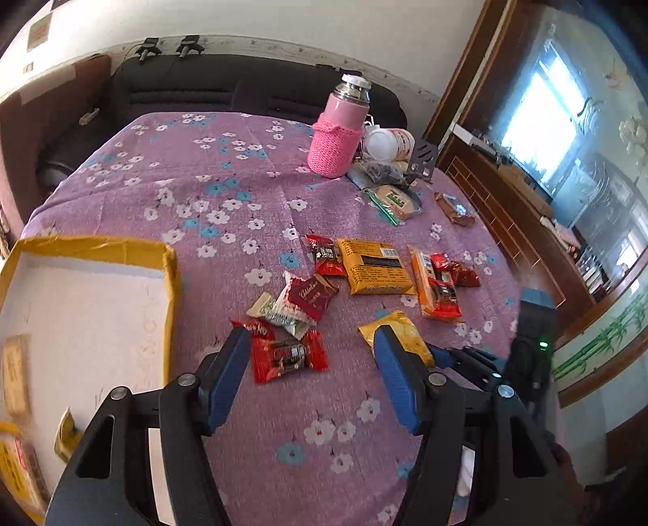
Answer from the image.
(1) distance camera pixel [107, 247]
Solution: Maybe 18.0cm.
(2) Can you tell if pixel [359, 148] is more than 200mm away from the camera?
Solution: yes
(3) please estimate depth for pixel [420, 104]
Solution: That's 146.6cm.
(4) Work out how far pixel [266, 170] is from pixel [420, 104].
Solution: Best guess: 175.2cm.
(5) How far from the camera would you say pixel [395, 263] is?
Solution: 30.4cm.
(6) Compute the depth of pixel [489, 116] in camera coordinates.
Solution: Around 103.2cm.
